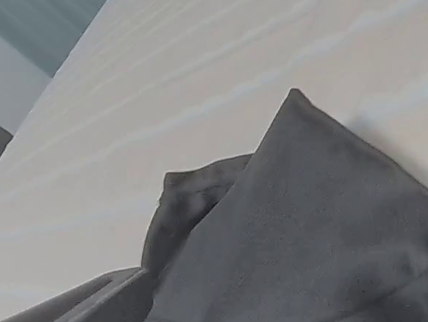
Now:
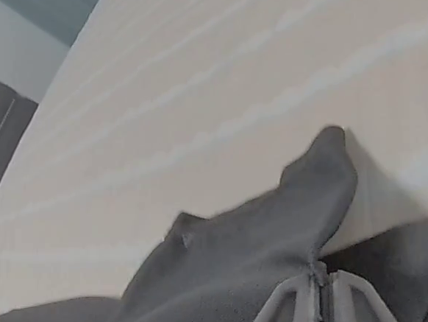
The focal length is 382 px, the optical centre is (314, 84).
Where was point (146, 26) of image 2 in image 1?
[131, 86]
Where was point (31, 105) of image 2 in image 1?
[5, 134]
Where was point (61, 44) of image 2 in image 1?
[43, 73]
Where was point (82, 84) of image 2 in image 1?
[53, 139]
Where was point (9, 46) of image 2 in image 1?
out of view
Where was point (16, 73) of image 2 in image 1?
out of view
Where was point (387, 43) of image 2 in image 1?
out of view
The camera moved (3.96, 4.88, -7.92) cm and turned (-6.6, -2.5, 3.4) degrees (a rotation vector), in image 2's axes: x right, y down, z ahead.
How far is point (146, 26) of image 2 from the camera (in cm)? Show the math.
Match in image 1: (131, 86)
Lens distortion: too large to triangulate
Estimated depth ~ 54.5 cm
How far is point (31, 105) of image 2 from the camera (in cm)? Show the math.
Match in image 1: (5, 134)
Lens distortion: too large to triangulate
Estimated depth ~ 202.7 cm
